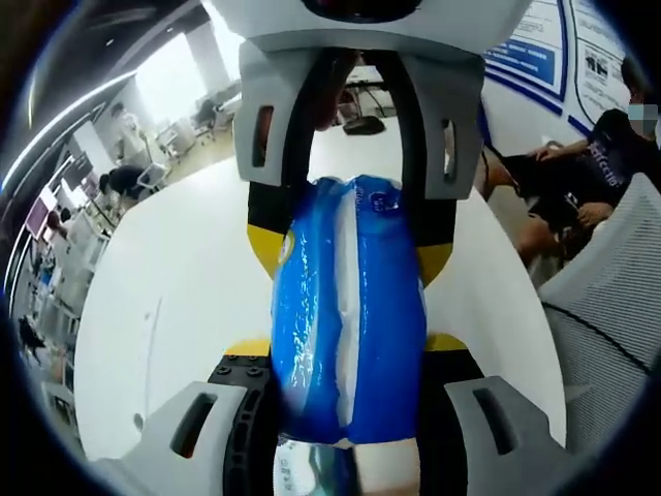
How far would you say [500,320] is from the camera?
0.180 m

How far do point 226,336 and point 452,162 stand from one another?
284 millimetres

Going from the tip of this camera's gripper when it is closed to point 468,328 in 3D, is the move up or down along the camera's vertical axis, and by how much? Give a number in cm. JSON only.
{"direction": "down", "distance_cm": 4.1}

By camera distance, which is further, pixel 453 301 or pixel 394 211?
pixel 453 301

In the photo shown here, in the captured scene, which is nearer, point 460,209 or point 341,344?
point 341,344

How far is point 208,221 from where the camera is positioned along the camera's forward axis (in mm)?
381

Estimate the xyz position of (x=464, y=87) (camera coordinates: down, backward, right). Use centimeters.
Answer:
(-5.5, -5.5, 4.5)

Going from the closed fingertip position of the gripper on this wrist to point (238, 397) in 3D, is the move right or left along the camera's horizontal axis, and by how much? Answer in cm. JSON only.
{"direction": "left", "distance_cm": 2.9}

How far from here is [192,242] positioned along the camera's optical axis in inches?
13.90

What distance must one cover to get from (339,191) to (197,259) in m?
0.329

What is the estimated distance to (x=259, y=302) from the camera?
9.94 inches

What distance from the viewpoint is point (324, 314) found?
2.93 inches

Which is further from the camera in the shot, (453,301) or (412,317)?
(453,301)

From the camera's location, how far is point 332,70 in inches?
2.75

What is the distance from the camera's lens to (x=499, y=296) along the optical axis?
7.75 inches

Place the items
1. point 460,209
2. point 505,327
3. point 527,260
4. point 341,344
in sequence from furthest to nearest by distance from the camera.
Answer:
point 527,260, point 460,209, point 505,327, point 341,344

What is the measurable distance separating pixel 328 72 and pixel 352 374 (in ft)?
0.368

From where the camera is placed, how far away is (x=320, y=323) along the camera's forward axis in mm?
73

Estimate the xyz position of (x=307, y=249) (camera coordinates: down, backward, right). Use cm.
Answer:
(0.4, -9.2, -1.4)

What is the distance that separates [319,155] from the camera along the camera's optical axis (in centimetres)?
44.1

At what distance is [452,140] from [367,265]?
5.9 centimetres

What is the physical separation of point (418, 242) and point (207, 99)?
5.034m

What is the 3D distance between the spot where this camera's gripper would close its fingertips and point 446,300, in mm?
147

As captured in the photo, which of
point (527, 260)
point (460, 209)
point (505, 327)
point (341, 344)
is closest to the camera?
point (341, 344)

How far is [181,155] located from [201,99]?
1.257m

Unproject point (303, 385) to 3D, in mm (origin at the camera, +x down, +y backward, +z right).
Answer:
(50, -62, -13)

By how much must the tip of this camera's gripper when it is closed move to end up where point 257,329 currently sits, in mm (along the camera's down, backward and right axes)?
(54, -106, -94)
